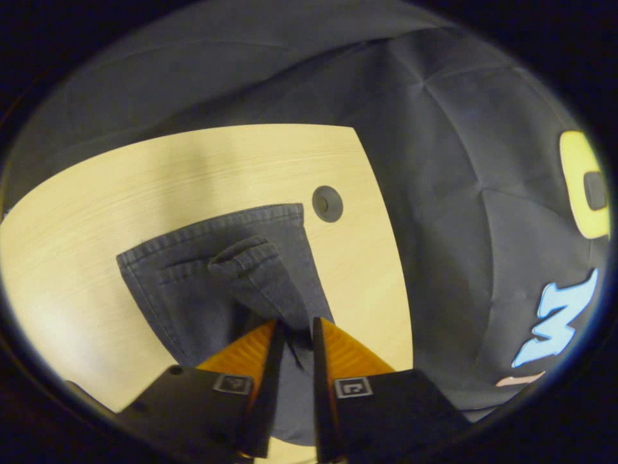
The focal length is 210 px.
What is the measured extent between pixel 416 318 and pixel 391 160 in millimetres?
576

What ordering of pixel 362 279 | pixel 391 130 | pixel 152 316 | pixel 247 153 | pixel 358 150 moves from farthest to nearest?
1. pixel 391 130
2. pixel 358 150
3. pixel 362 279
4. pixel 247 153
5. pixel 152 316

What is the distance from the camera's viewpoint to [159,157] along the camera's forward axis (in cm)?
18.9

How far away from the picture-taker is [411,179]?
1.667 ft

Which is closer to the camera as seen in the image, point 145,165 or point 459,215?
point 145,165

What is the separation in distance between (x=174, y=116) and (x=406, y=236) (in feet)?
3.303

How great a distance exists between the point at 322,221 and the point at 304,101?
70.7cm

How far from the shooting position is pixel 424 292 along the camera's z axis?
0.535 meters

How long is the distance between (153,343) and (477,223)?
676mm

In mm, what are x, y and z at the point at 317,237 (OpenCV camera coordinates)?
(13, 9, 304)

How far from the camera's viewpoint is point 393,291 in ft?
1.329

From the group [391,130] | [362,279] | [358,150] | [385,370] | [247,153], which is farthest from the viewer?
[391,130]

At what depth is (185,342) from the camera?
16.4 cm

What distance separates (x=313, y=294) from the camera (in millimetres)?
280

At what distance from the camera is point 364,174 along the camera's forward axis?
0.405 metres

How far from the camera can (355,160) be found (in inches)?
15.63

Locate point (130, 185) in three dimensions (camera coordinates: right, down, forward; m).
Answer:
(-0.204, -0.062, 0.164)

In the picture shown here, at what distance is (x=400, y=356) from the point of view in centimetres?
40.9

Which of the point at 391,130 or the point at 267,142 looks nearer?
the point at 267,142

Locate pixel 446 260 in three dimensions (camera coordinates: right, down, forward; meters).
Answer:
(0.382, 0.086, 0.475)

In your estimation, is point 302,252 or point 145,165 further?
point 302,252

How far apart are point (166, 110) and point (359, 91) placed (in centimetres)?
72.2

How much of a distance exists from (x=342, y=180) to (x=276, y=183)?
13.8 centimetres
